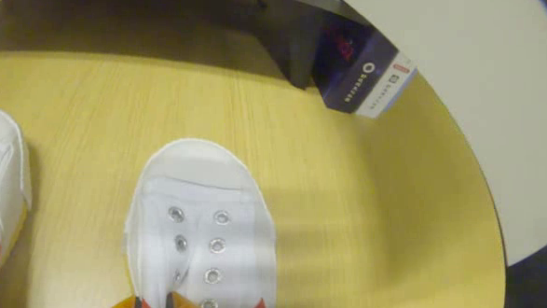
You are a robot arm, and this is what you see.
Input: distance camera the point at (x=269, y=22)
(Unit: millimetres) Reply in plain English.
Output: Along the camera's viewing axis, the point at (x=269, y=22) is 350 millimeters out.
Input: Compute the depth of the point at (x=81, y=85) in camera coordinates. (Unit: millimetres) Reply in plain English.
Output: The distance between the lens and the point at (x=81, y=85) is 189 millimeters.
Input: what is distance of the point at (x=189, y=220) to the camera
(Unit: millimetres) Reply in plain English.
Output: From the lens, the point at (x=189, y=220) is about 141 millimeters away.
